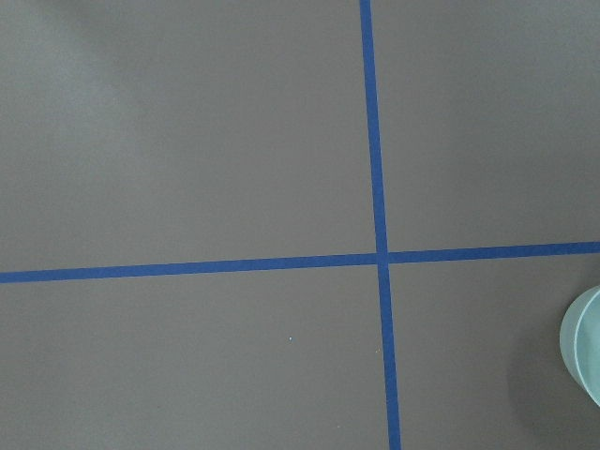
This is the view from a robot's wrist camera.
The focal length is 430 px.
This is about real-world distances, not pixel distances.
Distance from the spot at column 32, row 302 to the spot at column 143, row 247? Answer: 4.6 inches
How much is the distance from the spot at column 61, row 427 to the spot at column 46, row 292? Answer: 4.9 inches
Depth to the spot at column 425, row 340, please. Answer: 15.1 inches
Tell me how far it is between the spot at column 24, row 154 and the spot at column 551, row 33. Answer: 19.7 inches
What's the camera depth reading for the spot at column 32, row 302? Answer: 15.9 inches
